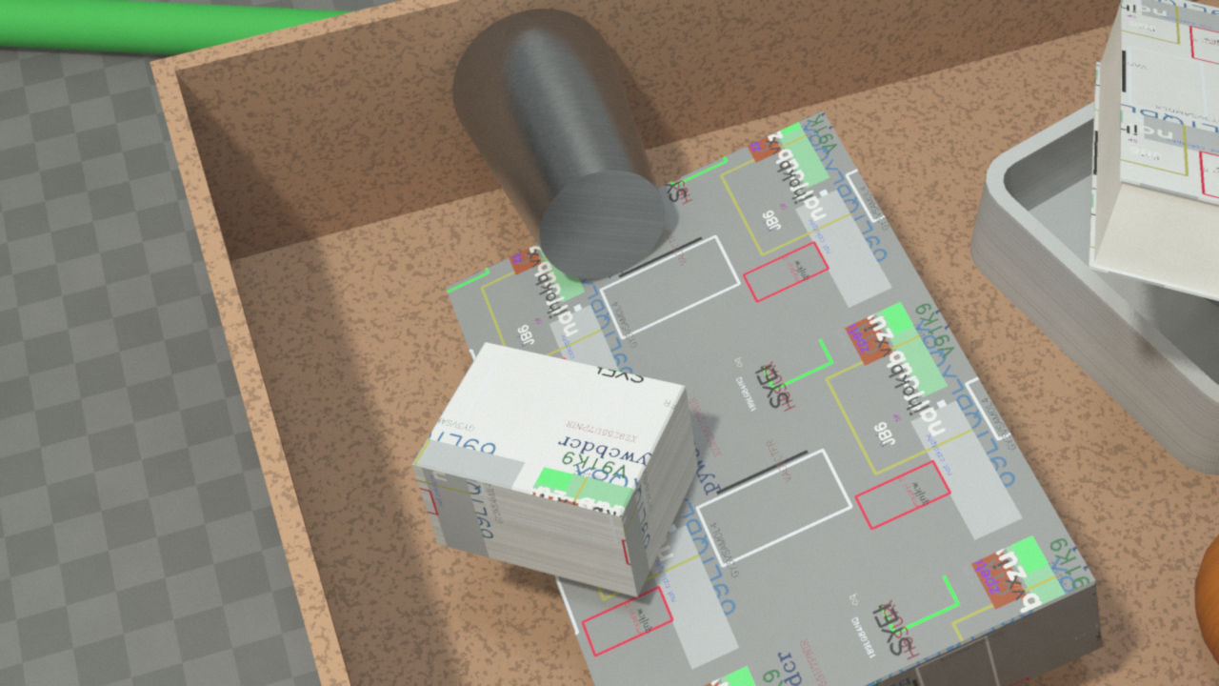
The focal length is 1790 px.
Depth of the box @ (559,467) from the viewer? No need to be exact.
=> 59 centimeters.
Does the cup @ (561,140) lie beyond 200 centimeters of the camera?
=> Nope.
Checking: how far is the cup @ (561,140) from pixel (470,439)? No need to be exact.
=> 13 centimeters.
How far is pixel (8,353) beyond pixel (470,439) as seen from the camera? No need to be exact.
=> 17 centimeters.
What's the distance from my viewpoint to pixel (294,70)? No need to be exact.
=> 72 centimeters.
